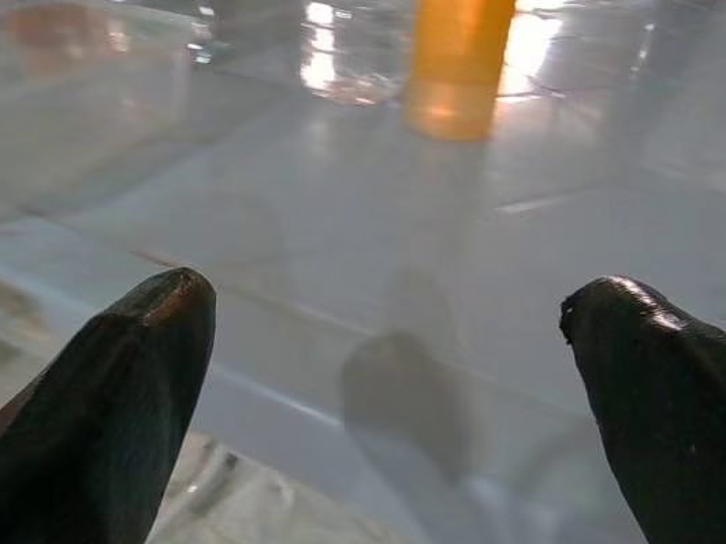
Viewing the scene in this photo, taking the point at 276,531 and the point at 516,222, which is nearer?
the point at 516,222

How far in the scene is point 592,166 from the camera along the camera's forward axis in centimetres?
29.3

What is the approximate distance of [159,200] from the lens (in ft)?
0.79

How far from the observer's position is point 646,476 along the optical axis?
0.08 metres

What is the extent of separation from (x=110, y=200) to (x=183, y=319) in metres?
0.18

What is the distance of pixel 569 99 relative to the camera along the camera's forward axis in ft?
1.22

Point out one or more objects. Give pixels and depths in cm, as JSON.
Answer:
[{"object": "orange bottle", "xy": [466, 30], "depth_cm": 27.4}]

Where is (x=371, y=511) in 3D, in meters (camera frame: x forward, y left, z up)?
(0.164, -0.002, -0.071)

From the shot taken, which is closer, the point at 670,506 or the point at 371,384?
the point at 670,506

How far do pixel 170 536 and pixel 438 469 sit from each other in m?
0.88

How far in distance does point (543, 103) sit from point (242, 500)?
812 mm

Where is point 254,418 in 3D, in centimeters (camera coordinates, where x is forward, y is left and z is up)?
(17.0, 3.3, -4.5)

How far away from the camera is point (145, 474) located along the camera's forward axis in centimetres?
7.4

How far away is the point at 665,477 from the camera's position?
0.08 m

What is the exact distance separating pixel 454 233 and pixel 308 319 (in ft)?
0.26

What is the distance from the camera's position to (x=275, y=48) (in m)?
0.41

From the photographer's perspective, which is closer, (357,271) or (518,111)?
(357,271)

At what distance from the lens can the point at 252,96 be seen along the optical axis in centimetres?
33.9
